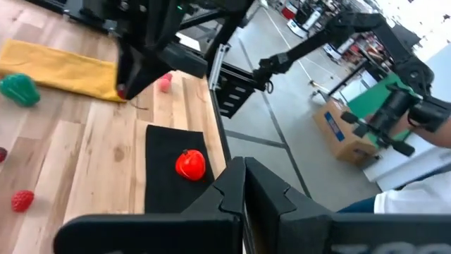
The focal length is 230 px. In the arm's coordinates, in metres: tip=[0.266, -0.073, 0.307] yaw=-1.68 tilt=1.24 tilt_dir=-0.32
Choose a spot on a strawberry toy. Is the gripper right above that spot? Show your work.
Strawberry toy: pixel (22, 198)
Spot straight below the gripper: below the image
Error right in the image: about -0.146 m
Error up in the image: about 0.091 m
Image right, in the arm's axes = (cos(yaw), sin(yaw)) = (cos(-1.68), sin(-1.68)) = (-0.109, -0.994)
Image up, in the arm's axes = (-sin(yaw), cos(yaw)) = (0.994, -0.109)
Move = error right * image right + error up * image up = -0.146 * (-0.109, -0.994) + 0.091 * (0.994, -0.109) = (0.106, 0.135) m
Goal = tip + move = (0.266, -0.073) + (0.106, 0.135) = (0.372, 0.062) m
Length of the move = sqrt(0.106^2 + 0.135^2) = 0.172 m
Lined up (within 0.02 m)? 0.172 >= 0.02, so no
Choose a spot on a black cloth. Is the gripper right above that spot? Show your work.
Black cloth: pixel (173, 191)
Spot straight below the gripper: below the image
Error right in the image: about 0.058 m
Error up in the image: about 0.175 m
Image right, in the arm's axes = (cos(yaw), sin(yaw)) = (cos(-1.68), sin(-1.68)) = (-0.109, -0.994)
Image up, in the arm's axes = (-sin(yaw), cos(yaw)) = (0.994, -0.109)
Move = error right * image right + error up * image up = 0.058 * (-0.109, -0.994) + 0.175 * (0.994, -0.109) = (0.168, -0.077) m
Goal = tip + move = (0.266, -0.073) + (0.168, -0.077) = (0.434, -0.150) m
Length of the move = sqrt(0.168^2 + (-0.077)^2) = 0.185 m
Lined up (within 0.02 m)? 0.185 >= 0.02, so no
